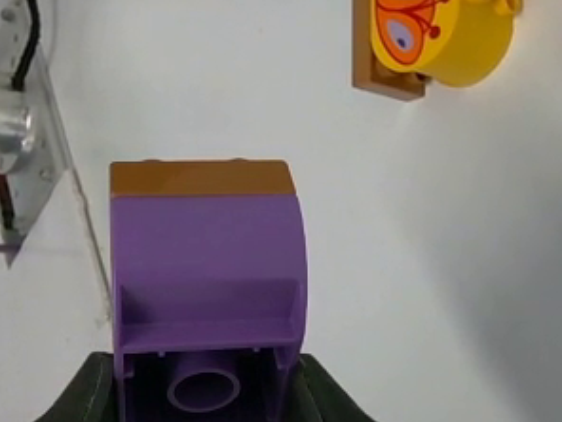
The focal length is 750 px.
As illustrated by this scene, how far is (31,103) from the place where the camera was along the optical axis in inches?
22.74

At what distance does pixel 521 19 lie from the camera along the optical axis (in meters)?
0.271

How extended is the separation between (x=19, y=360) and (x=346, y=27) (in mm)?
391

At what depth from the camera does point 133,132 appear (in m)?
0.474

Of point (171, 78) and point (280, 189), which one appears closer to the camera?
point (280, 189)

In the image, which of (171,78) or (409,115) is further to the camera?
(171,78)

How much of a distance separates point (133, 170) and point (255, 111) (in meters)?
0.260

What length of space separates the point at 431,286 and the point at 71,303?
1.004 feet

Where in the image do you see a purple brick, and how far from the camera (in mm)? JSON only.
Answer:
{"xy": [206, 312], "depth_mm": 119}

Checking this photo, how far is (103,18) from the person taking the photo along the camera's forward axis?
522 mm

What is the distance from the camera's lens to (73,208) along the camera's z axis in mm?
522

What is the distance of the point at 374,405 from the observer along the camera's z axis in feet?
0.990

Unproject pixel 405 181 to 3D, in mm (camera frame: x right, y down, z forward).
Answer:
(49, -11, 302)

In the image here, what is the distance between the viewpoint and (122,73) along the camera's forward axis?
1.615 ft

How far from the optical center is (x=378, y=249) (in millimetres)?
309

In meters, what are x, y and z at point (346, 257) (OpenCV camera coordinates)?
(0.027, 0.020, 0.323)

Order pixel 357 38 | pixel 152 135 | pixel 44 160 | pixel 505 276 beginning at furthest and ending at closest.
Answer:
pixel 44 160 → pixel 152 135 → pixel 357 38 → pixel 505 276

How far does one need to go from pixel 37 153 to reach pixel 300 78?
0.955 feet
